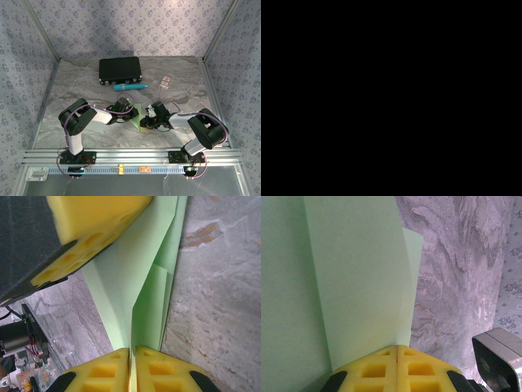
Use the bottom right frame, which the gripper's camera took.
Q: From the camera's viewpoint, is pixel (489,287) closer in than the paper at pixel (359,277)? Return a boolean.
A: False
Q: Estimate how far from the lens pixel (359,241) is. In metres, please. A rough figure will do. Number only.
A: 0.06
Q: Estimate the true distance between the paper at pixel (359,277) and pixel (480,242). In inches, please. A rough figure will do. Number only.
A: 9
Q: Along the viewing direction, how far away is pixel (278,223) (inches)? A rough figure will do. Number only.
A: 2
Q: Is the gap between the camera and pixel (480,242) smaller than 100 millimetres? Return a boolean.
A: False
